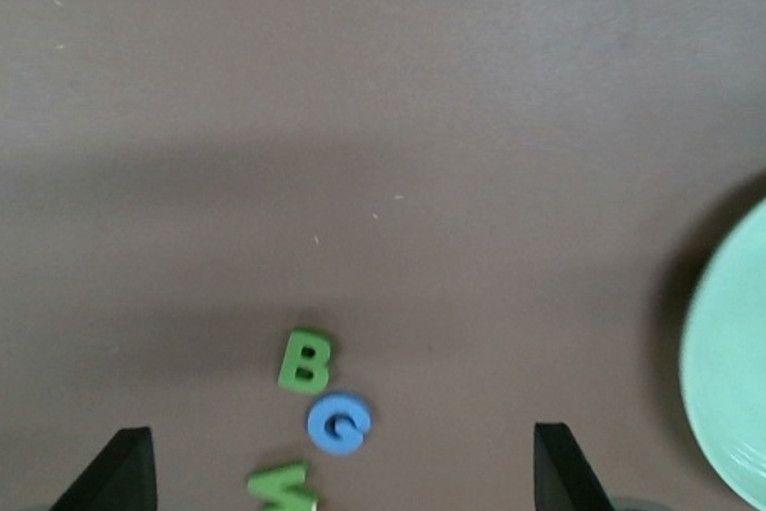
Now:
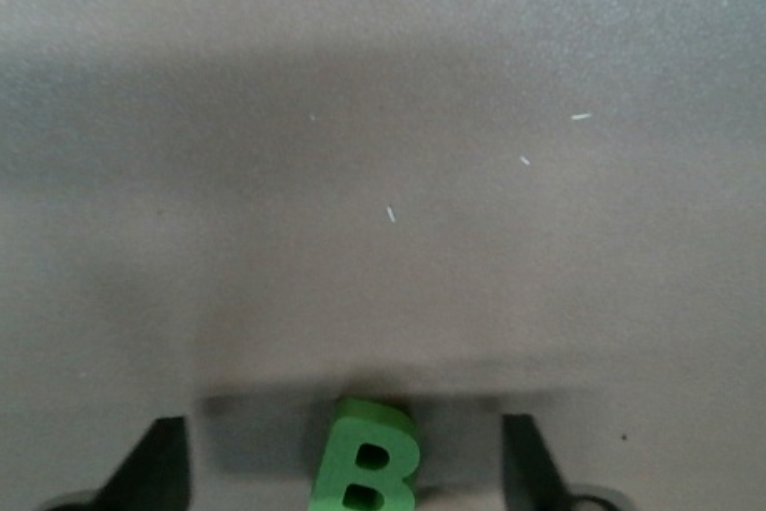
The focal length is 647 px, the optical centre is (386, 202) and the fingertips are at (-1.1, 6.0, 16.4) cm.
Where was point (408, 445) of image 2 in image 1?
[325, 346]
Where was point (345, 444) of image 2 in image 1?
[295, 346]
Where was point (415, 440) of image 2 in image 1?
[328, 344]
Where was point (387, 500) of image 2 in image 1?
[315, 375]
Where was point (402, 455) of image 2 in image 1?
[322, 351]
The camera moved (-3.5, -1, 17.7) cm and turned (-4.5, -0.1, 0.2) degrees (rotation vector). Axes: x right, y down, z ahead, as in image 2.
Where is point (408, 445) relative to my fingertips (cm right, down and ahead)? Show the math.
Same point in image 1: (325, 346)
Lens distortion: small
With the camera's turn undone = (325, 346) rotated by (4.5, 0.1, -0.2) degrees = (327, 294)
Disparity in y = 294 − 445 = -151 px
Pixels from centre = 294 − 202 = 92 px
Depth = (focal length × move down − pixels from centre × move ahead) / disparity = (647 × (-1) − 92 × 17.7) / (-151) = (-647 − 1628.4) / (-151) = -2275.4 / (-151) = 15.1 cm
Right of the camera = (x − centre x) × depth / focal length = (408 − 386) × 15.1 / 647 = 0.5 cm
Down from the camera = (y − centre y) × depth / focal length = (445 − 202) × 15.1 / 647 = 5.7 cm
From the fingertips = (right, down, depth) − fingertips = (0.5, 5.7, 15.1) − (-1.1, 6.0, 16.4) = (1.6, -0.3, -1.3) cm
Would the fingertips close on that exact spot? yes
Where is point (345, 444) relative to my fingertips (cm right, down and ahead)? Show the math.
Same point in image 1: (295, 346)
Lens distortion: small
With the camera's turn undone = (295, 346) rotated by (4.5, 0.1, -0.2) degrees = (298, 294)
Disparity in y = 294 − 444 = -150 px
Pixels from centre = 294 − 202 = 92 px
Depth = (focal length × move down − pixels from centre × move ahead) / disparity = (647 × (-1) − 92 × 17.7) / (-150) = (-647 − 1628.4) / (-150) = -2275.4 / (-150) = 15.2 cm
Right of the camera = (x − centre x) × depth / focal length = (345 − 386) × 15.2 / 647 = -1.0 cm
Down from the camera = (y − centre y) × depth / focal length = (444 − 202) × 15.2 / 647 = 5.7 cm
From the fingertips = (right, down, depth) − fingertips = (-1.0, 5.7, 15.2) − (-1.1, 6.0, 16.4) = (0.1, -0.3, -1.2) cm
Would the fingertips close on that exact spot? yes
